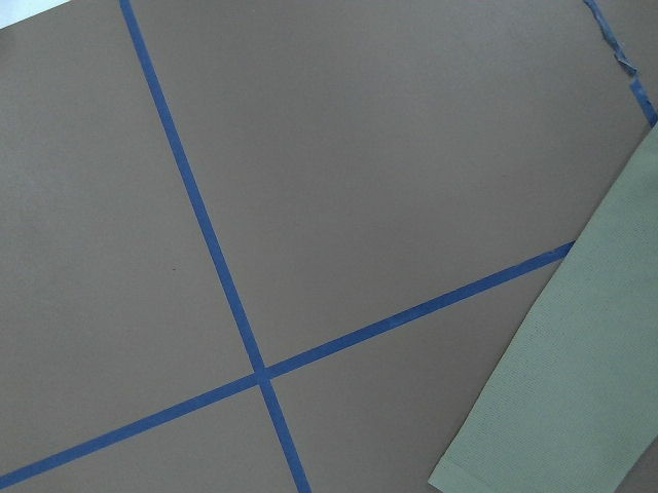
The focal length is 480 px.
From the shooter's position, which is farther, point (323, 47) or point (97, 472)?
point (323, 47)

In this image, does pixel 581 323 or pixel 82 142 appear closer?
pixel 581 323

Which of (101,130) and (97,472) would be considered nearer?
(97,472)

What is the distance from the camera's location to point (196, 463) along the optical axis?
15.44 inches

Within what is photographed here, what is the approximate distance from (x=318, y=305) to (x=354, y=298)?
3.1cm

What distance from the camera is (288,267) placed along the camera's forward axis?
0.413m

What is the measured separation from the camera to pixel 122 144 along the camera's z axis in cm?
43.5

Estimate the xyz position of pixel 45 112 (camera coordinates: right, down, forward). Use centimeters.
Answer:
(-26.4, -12.7, 44.3)

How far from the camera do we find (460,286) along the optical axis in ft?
1.328

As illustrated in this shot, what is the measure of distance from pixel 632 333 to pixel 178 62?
46.3 cm

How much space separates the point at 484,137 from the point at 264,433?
0.317 m

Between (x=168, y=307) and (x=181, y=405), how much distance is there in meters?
0.082

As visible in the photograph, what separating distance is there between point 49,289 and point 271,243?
199mm

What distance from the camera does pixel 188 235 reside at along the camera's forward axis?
42.0 cm

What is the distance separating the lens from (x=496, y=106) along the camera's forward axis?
1.400 ft

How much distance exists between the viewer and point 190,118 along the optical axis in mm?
436

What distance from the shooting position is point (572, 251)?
0.405m

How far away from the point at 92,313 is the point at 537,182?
0.402m

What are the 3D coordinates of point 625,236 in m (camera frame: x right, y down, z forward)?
(0.251, -0.011, 0.404)

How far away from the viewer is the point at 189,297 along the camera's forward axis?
0.412 metres

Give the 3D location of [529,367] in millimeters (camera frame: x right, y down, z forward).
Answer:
(164, 97, 392)
